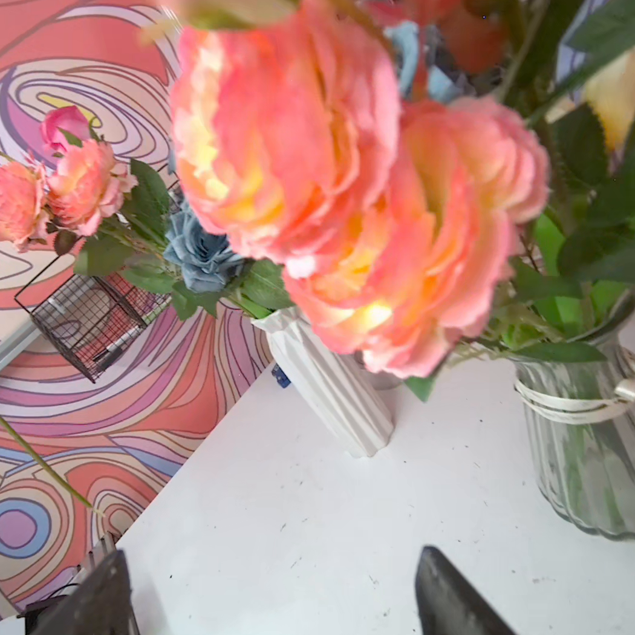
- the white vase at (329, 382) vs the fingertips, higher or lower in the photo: higher
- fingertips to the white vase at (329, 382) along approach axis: 0.366m
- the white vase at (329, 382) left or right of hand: right
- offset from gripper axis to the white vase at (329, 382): right: 0.063m and down: 0.183m
